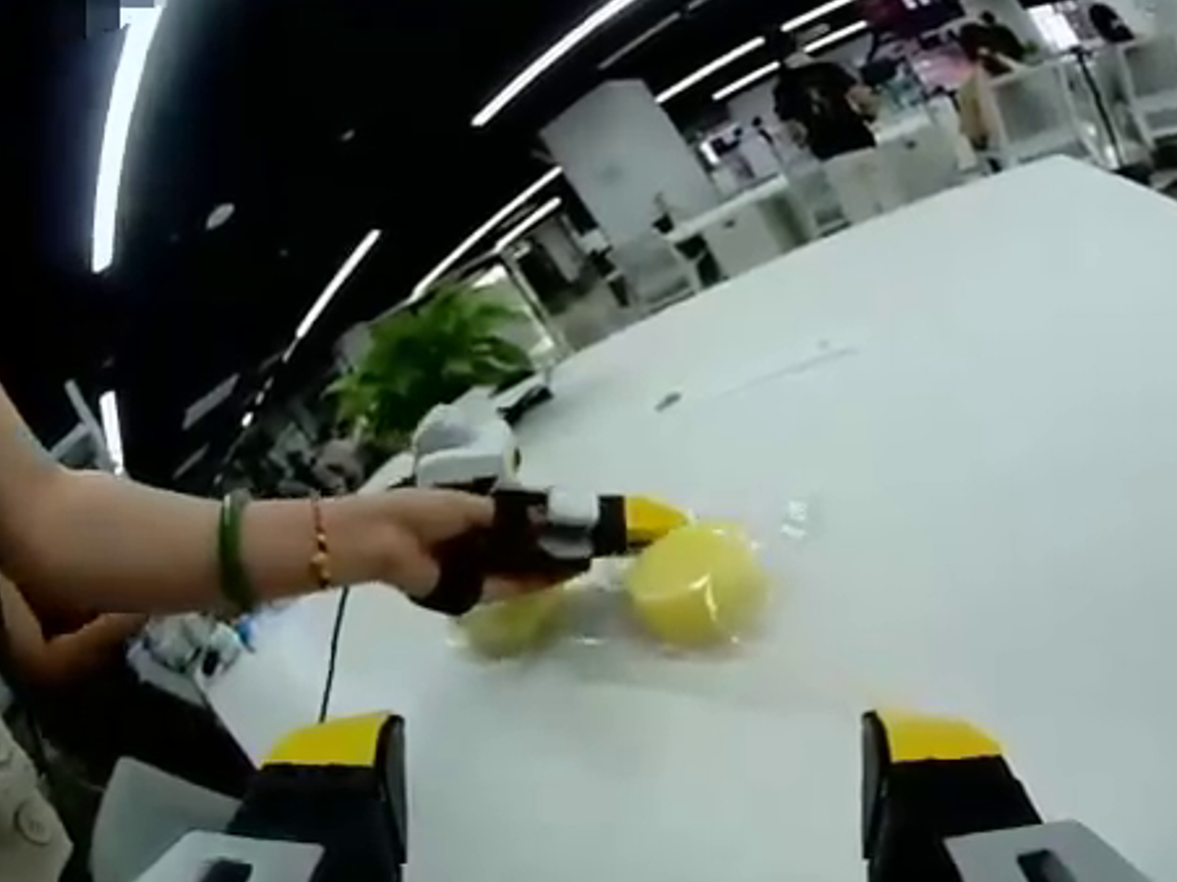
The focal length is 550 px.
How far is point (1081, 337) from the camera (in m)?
0.29
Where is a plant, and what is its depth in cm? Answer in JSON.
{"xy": [437, 350], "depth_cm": 87.5}
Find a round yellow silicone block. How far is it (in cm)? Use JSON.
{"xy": [698, 580], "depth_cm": 29.3}
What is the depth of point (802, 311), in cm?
68.8
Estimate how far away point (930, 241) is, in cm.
63.7
